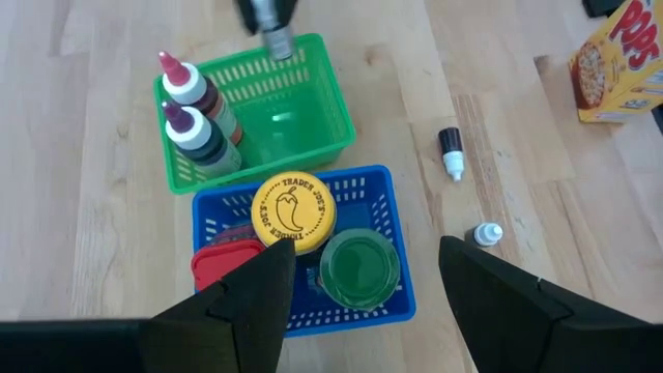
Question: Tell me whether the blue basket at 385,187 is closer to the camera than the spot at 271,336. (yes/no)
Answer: no

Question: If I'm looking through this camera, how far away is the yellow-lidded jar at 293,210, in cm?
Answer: around 19.5 cm

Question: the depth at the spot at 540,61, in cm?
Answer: around 34.1 cm

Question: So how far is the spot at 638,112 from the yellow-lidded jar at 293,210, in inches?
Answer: around 12.5 in

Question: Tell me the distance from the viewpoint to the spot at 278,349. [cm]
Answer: around 8.7 cm

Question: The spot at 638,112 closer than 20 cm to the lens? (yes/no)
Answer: no

